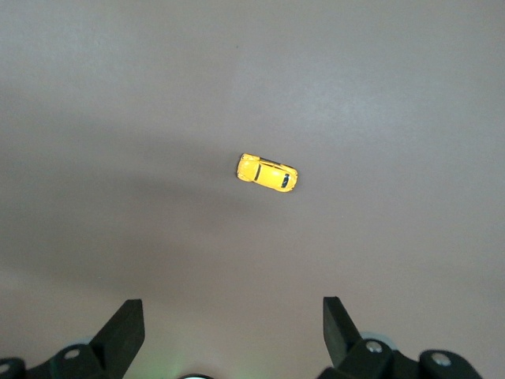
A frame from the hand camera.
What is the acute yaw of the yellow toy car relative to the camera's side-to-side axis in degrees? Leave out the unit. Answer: 17
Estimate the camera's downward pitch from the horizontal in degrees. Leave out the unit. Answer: 78
